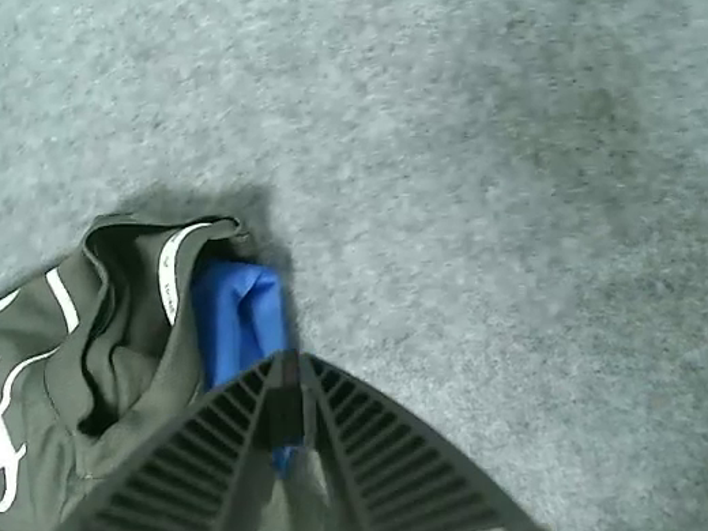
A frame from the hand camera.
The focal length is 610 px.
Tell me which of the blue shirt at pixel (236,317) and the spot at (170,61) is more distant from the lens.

Of the blue shirt at pixel (236,317) and the spot at (170,61), the one farther from the camera is the spot at (170,61).

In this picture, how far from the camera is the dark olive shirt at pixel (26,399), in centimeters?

The range from the camera to the dark olive shirt at pixel (26,399) is 24 cm.

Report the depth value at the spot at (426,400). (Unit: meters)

The spot at (426,400) sits 0.28 m from the camera.

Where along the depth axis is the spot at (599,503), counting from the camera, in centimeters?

The estimated depth of the spot at (599,503) from the camera is 27 cm.

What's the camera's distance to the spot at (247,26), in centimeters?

Seen from the camera, the spot at (247,26) lies at a depth of 30 cm.

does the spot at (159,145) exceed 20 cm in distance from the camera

yes

